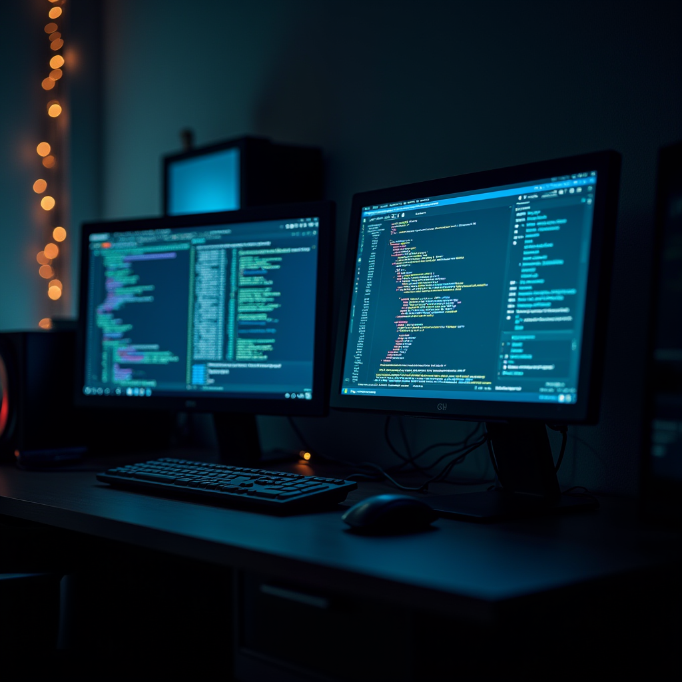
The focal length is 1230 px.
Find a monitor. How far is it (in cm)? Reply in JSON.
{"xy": [483, 305], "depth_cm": 172.1}
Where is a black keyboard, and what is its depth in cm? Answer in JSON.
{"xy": [232, 484], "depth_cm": 172.6}
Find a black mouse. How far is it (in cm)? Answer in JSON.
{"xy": [389, 515], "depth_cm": 151.3}
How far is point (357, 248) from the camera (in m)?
1.915
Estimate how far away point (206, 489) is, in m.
1.731
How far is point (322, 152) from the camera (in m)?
2.385
